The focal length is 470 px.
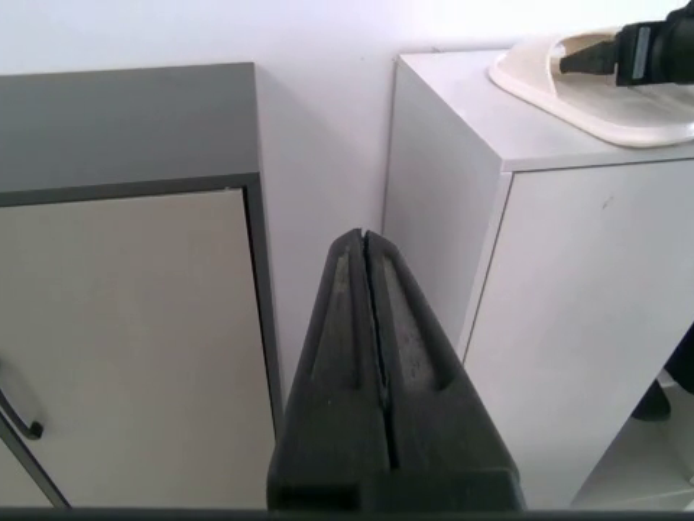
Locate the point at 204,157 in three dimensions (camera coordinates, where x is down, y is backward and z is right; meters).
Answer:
(-0.068, -0.312, -0.094)

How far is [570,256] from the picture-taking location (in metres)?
0.379

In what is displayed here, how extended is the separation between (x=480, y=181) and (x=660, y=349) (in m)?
0.305

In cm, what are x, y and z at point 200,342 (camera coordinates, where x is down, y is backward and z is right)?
(6.4, -37.1, -11.6)

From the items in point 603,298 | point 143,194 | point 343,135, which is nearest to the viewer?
point 143,194

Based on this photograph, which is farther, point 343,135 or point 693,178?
point 343,135

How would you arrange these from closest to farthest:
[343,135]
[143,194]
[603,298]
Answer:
[143,194] → [603,298] → [343,135]

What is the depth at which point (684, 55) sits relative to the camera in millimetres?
323

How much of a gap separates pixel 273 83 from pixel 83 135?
24.2 cm

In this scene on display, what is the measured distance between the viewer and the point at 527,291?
1.297 ft

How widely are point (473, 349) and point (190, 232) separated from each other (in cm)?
26.4

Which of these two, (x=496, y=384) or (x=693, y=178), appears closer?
(x=693, y=178)

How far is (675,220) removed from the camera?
0.380 m

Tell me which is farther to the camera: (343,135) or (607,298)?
(343,135)

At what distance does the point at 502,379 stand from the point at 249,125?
333 mm

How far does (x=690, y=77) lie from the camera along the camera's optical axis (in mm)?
329

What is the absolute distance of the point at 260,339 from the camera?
37.7 cm

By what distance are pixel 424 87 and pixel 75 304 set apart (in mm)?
351

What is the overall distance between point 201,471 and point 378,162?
0.413 meters

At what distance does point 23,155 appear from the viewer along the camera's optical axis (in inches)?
12.52

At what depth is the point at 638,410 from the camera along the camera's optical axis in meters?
0.636

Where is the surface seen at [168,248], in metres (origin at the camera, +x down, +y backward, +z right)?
(-0.008, -0.311, -0.118)

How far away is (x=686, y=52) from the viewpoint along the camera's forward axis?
0.321 m
